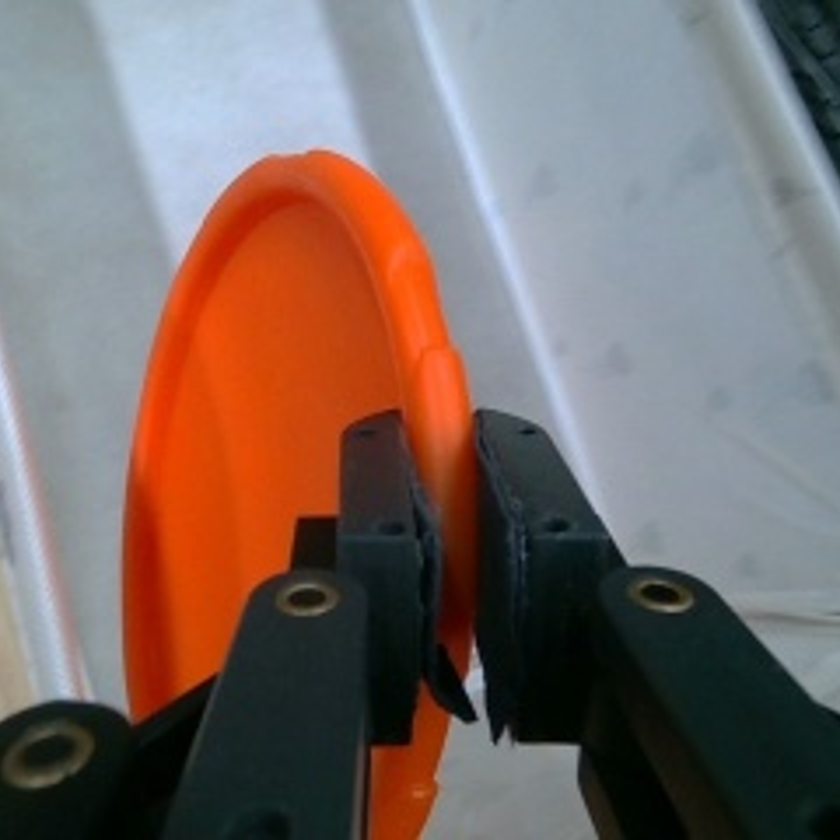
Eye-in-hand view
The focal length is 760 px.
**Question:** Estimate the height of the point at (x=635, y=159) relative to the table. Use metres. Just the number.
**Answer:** 0.107

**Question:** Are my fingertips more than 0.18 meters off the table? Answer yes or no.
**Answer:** Yes

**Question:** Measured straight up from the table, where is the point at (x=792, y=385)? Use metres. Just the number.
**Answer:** 0.138

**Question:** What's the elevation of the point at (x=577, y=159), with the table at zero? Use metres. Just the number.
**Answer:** 0.074

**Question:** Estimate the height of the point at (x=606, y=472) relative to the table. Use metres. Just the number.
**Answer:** 0.018

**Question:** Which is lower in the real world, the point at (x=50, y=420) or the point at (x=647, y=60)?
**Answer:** point at (x=50, y=420)

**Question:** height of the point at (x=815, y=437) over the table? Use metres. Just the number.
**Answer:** 0.140

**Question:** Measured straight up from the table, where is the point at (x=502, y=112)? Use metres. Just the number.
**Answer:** 0.037

